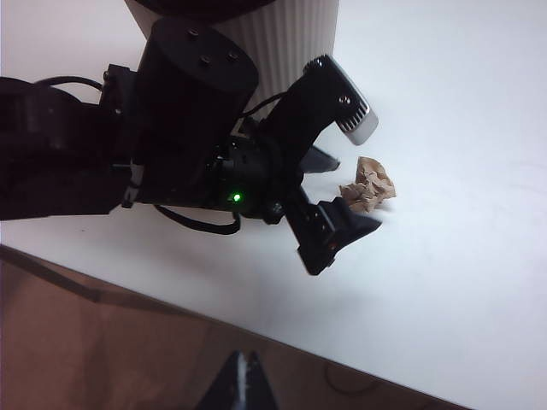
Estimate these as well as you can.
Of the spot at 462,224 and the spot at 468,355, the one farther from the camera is the spot at 462,224.
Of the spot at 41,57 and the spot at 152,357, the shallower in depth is the spot at 41,57.
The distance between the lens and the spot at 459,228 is 40.8 centimetres.
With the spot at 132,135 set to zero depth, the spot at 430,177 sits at 23.1 centimetres.
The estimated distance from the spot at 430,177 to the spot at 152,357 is 98.9 centimetres.
